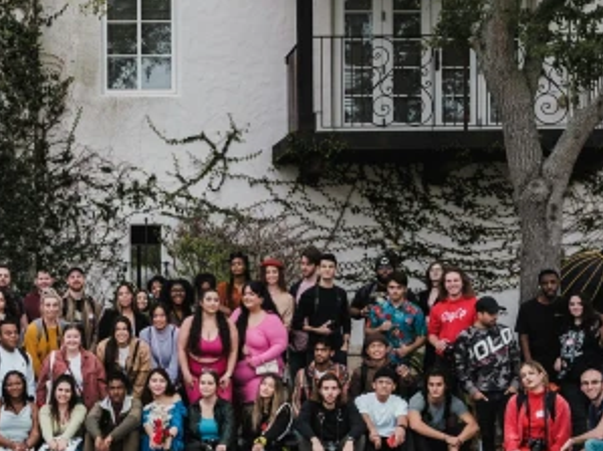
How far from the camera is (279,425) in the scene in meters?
12.2

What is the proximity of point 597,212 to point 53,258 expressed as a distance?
7143 millimetres

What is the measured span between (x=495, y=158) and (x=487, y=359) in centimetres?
600

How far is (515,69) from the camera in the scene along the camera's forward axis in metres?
14.5

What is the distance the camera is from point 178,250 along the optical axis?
17.3 meters

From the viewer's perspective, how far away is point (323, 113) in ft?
58.3

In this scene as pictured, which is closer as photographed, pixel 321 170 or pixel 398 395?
pixel 398 395

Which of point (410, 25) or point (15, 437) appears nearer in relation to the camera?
point (15, 437)

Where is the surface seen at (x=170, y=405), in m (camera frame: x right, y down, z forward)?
(-1.16, 1.60, 11.92)

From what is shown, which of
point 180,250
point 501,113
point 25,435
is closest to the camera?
point 25,435

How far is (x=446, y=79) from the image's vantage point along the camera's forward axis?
59.7ft

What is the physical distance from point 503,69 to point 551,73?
3621mm

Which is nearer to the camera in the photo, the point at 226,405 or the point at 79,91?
the point at 226,405

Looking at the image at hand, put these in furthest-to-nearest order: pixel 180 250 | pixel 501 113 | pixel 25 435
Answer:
pixel 180 250 → pixel 501 113 → pixel 25 435

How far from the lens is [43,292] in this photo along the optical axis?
1296 cm

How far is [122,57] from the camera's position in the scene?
18012 millimetres

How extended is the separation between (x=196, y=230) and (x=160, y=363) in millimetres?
5159

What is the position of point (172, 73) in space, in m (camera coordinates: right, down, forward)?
(-1.72, -2.02, 18.04)

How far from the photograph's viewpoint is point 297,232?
58.8 feet

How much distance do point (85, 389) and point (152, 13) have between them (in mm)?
7333

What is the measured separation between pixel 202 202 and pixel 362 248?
85.9 inches

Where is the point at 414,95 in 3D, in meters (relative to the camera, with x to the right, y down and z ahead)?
(1.44, -1.69, 18.13)

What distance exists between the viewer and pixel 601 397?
1166 cm
